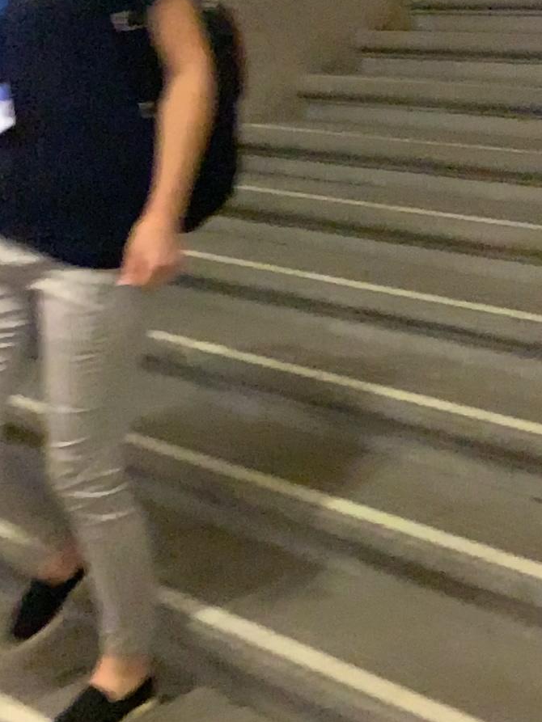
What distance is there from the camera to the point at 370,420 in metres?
3.03

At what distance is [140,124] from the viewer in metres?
2.16

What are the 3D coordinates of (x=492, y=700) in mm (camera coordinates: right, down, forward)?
(390, 598, 2282)

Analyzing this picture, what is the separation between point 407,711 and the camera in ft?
7.44

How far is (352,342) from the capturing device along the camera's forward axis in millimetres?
3336

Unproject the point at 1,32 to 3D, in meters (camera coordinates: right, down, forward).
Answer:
(-0.43, -0.53, 2.07)

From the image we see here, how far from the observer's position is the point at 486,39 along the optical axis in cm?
435

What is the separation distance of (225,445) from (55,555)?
544 millimetres

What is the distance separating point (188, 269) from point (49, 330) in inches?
64.1

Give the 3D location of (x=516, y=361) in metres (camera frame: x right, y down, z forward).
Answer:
(0.58, 0.00, 3.02)

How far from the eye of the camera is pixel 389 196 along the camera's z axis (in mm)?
3771

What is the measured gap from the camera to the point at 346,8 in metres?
4.55

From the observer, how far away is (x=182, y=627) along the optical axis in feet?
8.76

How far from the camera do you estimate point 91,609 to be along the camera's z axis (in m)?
2.83
